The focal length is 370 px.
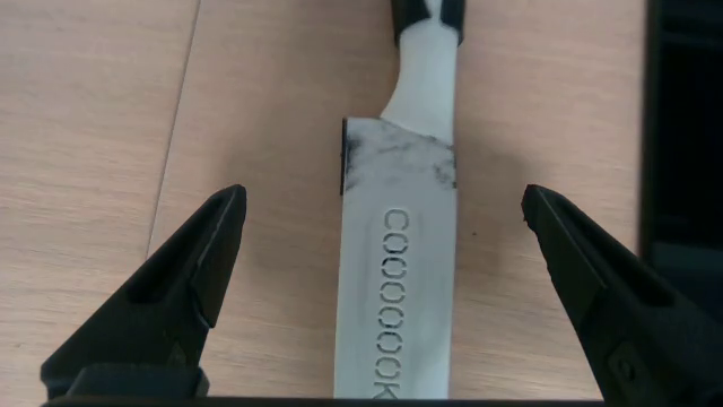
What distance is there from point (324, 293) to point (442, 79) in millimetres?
108

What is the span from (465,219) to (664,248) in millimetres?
90

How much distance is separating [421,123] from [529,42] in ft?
0.26

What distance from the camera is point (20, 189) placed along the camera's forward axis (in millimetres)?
171

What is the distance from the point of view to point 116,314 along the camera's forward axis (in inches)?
2.74

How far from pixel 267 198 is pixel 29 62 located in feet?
0.45

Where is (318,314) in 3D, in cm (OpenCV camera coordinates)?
(-1.8, 5.0, 16.2)

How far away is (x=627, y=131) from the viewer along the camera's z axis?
0.17 meters

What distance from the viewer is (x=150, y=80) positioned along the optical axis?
0.592 ft

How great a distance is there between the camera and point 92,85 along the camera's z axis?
0.590ft

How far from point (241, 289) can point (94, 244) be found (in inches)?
2.79

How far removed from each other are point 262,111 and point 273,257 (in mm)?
70

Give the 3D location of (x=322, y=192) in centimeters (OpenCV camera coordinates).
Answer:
(-1.7, -0.4, 17.1)

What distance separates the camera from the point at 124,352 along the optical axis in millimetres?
63

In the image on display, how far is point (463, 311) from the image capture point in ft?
0.53

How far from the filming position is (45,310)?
0.16 metres

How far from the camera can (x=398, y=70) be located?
18.0 cm

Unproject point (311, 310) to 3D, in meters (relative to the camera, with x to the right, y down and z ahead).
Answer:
(-0.021, 0.048, 0.163)
